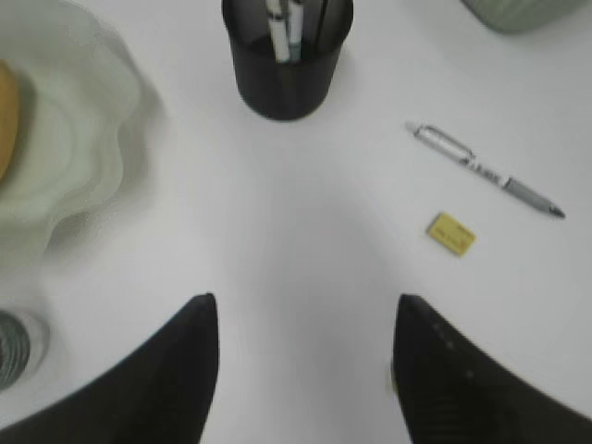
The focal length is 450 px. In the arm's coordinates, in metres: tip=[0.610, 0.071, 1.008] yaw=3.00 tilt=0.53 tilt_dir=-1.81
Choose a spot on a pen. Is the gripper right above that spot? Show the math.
Pen: pixel (426, 133)
Going straight down, the gripper lands at: (284, 299)
Error right in the image ≈ 0.113 m
Error up in the image ≈ 0.132 m
Image right, in the arm's axes = (cos(yaw), sin(yaw)) = (cos(3.00), sin(3.00)) = (-0.990, 0.141)
Image up, in the arm's axes = (-sin(yaw), cos(yaw)) = (-0.141, -0.990)
Move = error right × image right + error up × image up = 0.113 × (-0.990, 0.141) + 0.132 × (-0.141, -0.990) = (-0.130, -0.115) m
Target = tip + move = (0.610, 0.071) + (-0.130, -0.115) = (0.480, -0.044) m
Length of the move = √((-0.130)² + (-0.115)²) = 0.174 m
Lined up (within 0.02 m)? 0.174 ≥ 0.02, so no
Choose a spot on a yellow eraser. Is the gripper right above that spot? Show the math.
Yellow eraser: pixel (447, 230)
Going straight down, the gripper lands at: (284, 299)
Error right in the image ≈ 0.125 m
Error up in the image ≈ 0.053 m
Image right, in the arm's axes = (cos(yaw), sin(yaw)) = (cos(3.00), sin(3.00)) = (-0.990, 0.141)
Image up, in the arm's axes = (-sin(yaw), cos(yaw)) = (-0.141, -0.990)
Move = error right × image right + error up × image up = 0.125 × (-0.990, 0.141) + 0.053 × (-0.141, -0.990) = (-0.131, -0.035) m
Target = tip + move = (0.610, 0.071) + (-0.131, -0.035) = (0.479, 0.036) m
Length of the move = √((-0.131)² + (-0.035)²) = 0.136 m
Lined up (within 0.02 m)? 0.136 ≥ 0.02, so no
